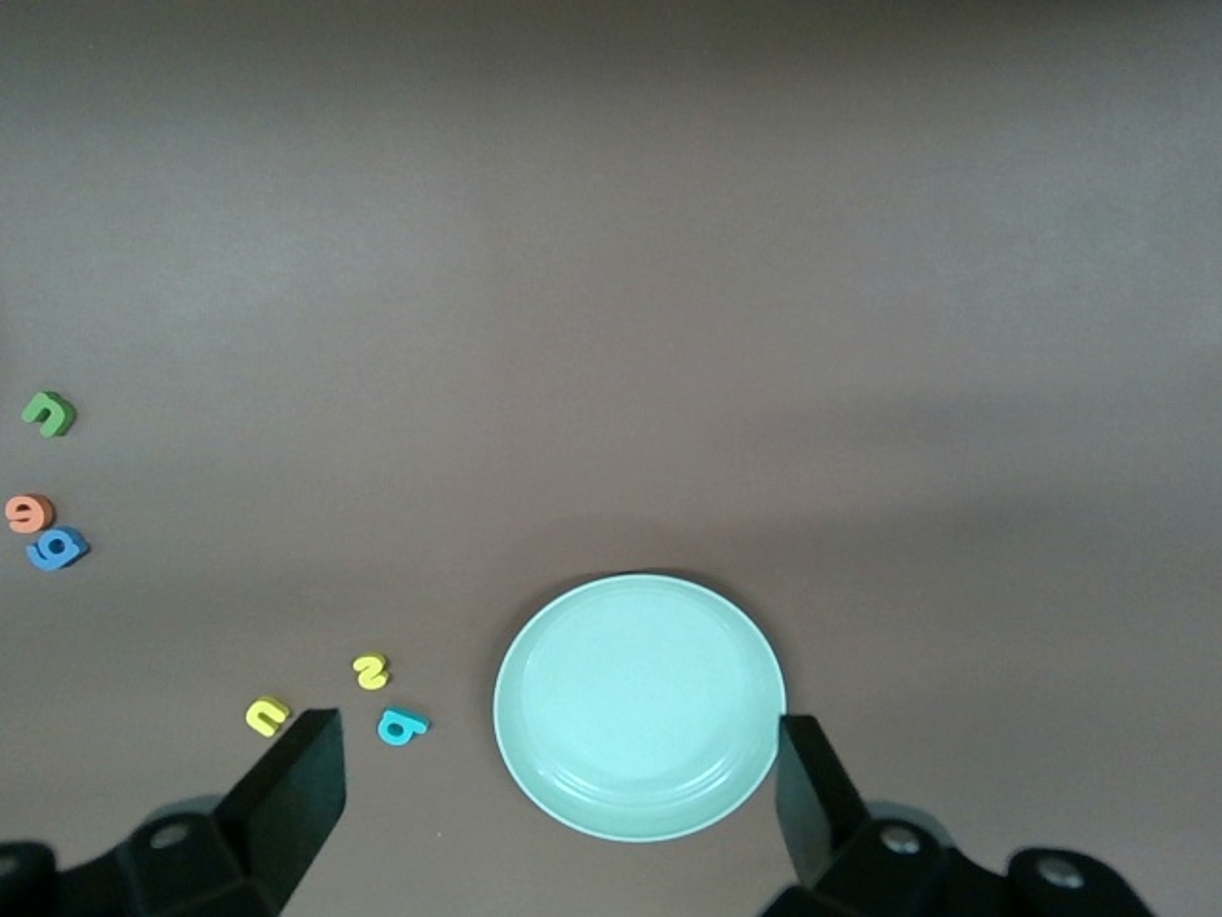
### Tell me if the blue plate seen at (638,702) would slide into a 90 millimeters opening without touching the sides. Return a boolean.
false

